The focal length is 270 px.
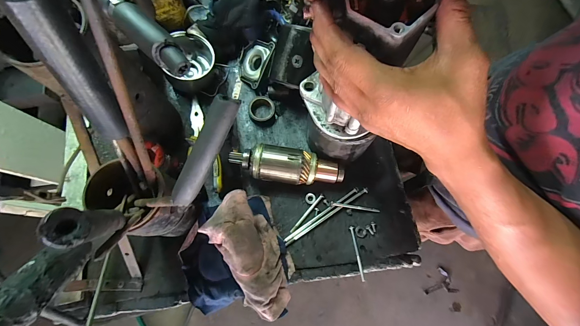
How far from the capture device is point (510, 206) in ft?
0.76

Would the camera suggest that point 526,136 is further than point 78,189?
No

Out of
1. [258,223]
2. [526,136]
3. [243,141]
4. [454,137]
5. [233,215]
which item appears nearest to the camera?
[454,137]

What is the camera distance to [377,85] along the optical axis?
7.67 inches

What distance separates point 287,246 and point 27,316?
30.9cm

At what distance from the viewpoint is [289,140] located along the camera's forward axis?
1.604 ft

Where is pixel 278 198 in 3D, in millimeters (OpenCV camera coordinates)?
(-20, 60, 453)

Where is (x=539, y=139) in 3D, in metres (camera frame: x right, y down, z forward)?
(0.241, -0.023, 0.263)

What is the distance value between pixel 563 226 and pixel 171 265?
473mm

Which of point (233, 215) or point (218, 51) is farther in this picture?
point (218, 51)

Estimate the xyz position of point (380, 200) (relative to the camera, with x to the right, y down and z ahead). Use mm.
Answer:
(151, 63, 451)

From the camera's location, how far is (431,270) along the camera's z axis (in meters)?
1.19

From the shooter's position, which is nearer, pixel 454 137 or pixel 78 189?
pixel 454 137

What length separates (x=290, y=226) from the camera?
0.44 m

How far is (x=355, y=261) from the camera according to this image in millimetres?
418

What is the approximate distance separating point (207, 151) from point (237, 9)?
375mm

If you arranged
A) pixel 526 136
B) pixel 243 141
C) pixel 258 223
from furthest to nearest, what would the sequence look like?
pixel 243 141 > pixel 258 223 > pixel 526 136

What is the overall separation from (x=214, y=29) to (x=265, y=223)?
349 millimetres

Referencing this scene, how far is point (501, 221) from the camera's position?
0.780 feet

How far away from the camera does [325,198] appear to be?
0.45 m

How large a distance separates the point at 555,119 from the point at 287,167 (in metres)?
0.30

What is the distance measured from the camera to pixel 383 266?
41.9 centimetres

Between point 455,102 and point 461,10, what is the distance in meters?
0.06
